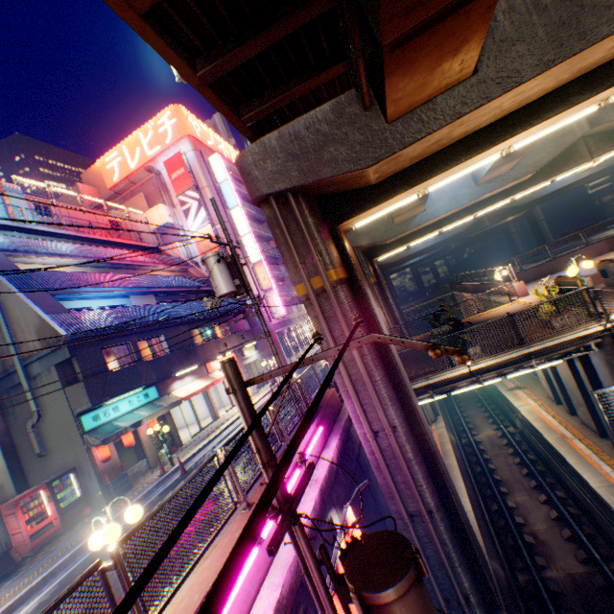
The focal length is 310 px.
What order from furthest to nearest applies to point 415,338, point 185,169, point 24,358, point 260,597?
1. point 185,169
2. point 415,338
3. point 24,358
4. point 260,597

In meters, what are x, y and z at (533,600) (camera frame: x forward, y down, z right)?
(10.06, 9.61, 7.44)

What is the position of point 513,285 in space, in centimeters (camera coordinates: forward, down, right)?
(1941, -136, 1307)

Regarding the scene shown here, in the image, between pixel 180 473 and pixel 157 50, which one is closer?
pixel 157 50

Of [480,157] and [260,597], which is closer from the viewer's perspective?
[260,597]

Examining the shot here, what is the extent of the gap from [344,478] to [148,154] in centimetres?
4095

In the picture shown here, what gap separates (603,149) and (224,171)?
109ft

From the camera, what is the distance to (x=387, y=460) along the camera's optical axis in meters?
8.95

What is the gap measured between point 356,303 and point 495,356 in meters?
6.20

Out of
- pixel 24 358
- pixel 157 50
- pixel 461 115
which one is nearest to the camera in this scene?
pixel 157 50

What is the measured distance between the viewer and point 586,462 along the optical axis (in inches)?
511

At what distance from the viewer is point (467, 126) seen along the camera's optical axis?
7.84 meters

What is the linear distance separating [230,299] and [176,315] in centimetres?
874

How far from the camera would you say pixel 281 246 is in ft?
30.5

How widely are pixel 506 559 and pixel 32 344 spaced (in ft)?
71.4

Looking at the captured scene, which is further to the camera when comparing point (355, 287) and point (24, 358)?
point (24, 358)

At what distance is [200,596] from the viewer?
429 centimetres

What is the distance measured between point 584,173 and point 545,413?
33784mm

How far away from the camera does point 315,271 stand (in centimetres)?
903

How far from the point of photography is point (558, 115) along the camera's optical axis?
7.93 metres

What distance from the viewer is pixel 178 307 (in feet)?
71.4

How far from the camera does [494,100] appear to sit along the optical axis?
704 cm

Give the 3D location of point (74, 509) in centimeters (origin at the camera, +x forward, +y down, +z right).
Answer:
(1283, 848, -972)
